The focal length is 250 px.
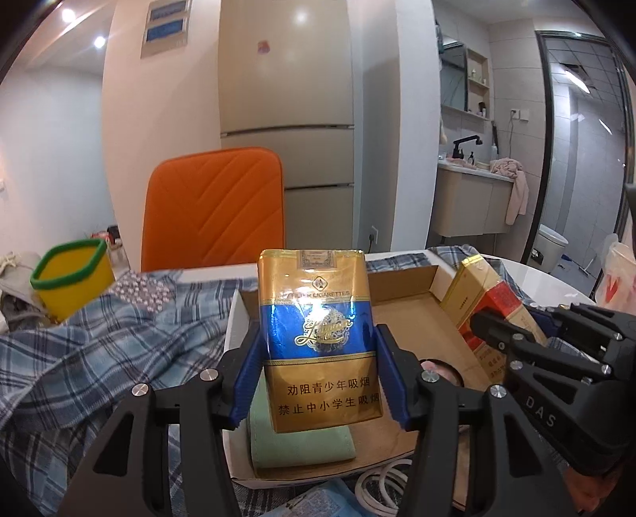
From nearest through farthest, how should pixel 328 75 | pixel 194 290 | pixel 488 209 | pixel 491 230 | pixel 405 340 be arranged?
pixel 405 340
pixel 194 290
pixel 328 75
pixel 488 209
pixel 491 230

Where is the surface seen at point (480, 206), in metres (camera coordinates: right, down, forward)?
(1.018, -0.365, 1.239)

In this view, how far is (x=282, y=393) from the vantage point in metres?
0.094

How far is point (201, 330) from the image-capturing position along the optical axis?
0.782 feet

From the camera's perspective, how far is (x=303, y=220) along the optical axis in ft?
3.310

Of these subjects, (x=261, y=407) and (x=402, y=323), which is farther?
(x=402, y=323)

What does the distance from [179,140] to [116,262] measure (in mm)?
1513

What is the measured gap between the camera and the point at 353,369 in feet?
0.334

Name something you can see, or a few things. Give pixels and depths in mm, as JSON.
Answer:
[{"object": "gold-and-blue soft cigarette pack", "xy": [318, 338], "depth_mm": 104}, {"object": "orange chair", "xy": [215, 207], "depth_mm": 409}, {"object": "shallow cardboard box", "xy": [402, 286], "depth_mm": 280}]

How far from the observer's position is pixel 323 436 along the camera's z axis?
14.1cm

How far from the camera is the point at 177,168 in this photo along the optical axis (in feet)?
1.353

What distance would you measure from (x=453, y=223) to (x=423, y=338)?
1292 mm

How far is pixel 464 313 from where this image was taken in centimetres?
15.9

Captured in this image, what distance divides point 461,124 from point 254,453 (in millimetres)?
2073

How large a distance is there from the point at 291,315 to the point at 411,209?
1213 mm

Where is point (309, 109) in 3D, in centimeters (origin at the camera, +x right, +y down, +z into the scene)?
(-3.0, -59.0, 79.2)

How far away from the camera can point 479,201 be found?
47.89 inches

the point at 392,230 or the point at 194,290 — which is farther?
the point at 392,230
